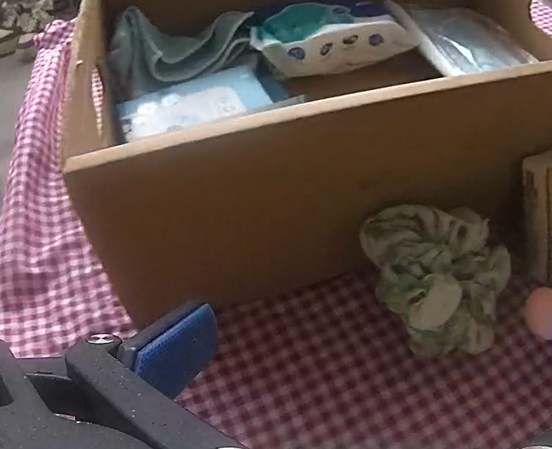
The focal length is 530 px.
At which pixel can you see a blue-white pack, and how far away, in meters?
(194, 105), 0.365 meters

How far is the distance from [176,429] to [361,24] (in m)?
0.374

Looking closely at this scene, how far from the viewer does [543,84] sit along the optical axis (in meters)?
0.226

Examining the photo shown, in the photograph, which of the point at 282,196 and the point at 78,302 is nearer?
the point at 282,196

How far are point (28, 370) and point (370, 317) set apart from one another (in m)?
0.205

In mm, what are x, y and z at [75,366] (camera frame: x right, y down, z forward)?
(-38, 26, 91)

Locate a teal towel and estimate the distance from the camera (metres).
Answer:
[173,48], 0.410 metres

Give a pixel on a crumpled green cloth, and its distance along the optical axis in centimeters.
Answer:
[437, 270], 23.0 centimeters

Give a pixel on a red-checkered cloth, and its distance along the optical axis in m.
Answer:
(313, 376), 0.252 m

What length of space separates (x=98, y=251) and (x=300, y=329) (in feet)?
0.360

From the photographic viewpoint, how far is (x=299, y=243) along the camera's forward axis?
0.258m

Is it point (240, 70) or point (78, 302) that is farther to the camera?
point (240, 70)

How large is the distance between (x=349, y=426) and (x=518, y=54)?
34.3cm

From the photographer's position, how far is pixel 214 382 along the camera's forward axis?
25.4 cm

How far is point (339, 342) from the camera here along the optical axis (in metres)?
0.263

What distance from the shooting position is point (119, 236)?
0.733ft

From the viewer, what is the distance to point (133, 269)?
24.1cm

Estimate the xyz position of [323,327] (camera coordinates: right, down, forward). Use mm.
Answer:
(24, 53, 270)

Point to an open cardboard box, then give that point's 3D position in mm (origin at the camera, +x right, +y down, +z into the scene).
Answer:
(384, 157), at (48, -30, 232)

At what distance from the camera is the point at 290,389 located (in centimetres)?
24.9

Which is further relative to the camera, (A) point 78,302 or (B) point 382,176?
(A) point 78,302

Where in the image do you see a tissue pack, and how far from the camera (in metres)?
[335, 41], 0.390 metres

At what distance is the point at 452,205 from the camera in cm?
26.9
